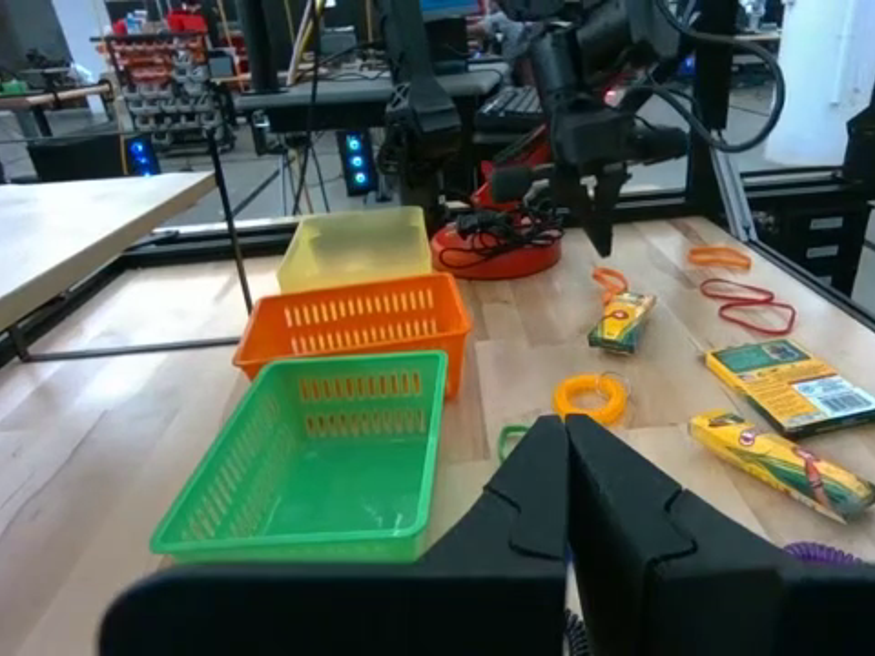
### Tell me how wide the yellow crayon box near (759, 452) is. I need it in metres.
0.025 metres

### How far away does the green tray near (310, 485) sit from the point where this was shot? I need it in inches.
13.6 inches

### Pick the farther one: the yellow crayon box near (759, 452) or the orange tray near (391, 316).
the orange tray

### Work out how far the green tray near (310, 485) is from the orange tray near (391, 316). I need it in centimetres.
16.9 centimetres

